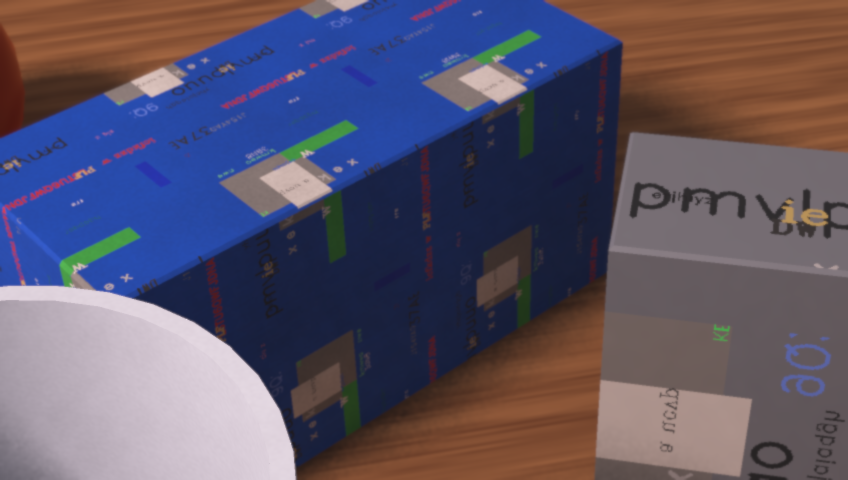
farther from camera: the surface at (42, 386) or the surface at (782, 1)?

I'd go with the surface at (782, 1).

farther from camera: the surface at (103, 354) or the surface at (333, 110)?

I'd go with the surface at (333, 110).

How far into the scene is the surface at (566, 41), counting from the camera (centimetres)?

33.3 centimeters.

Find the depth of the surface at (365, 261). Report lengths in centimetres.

It's roughly 30.9 centimeters from the lens.

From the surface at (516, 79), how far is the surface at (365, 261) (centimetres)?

roughly 5.3 centimeters

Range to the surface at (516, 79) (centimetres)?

32.1 centimeters or so.

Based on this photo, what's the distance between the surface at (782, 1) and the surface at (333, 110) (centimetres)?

About 22.4 centimeters apart.

